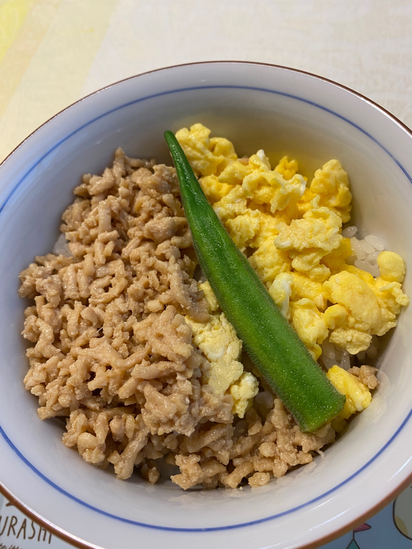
Query: Am I right that the ground chicken soboro is wider than 24 mm? (yes/no)
Result: Yes
Query: What's the physical length of the green okra pod, in millimetres?
Result: 86 mm
Query: How far is it from the ground chicken soboro at (x=148, y=343) over to the green okra pod at (x=254, y=309), in millimetres?
Result: 29 mm
Query: what depth is the green okra pod at
In millimetres, please.
Result: 127 mm
